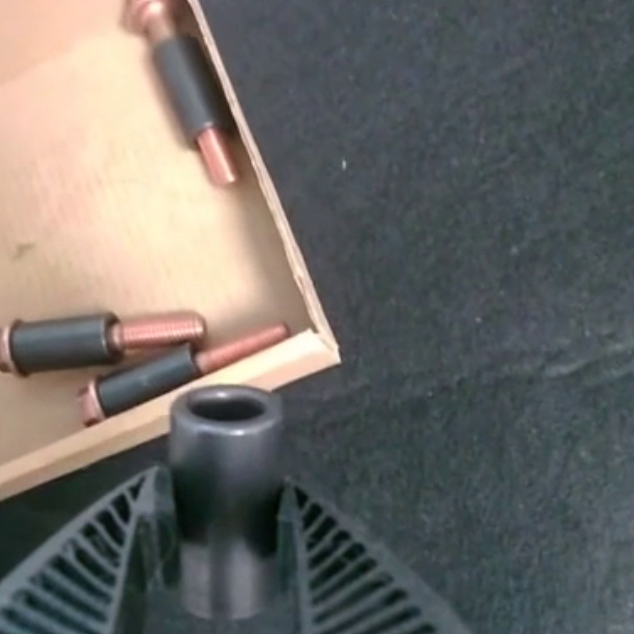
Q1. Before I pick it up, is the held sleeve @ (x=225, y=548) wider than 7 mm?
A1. yes

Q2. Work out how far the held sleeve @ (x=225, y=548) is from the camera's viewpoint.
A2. I'd estimate 5.0 in.

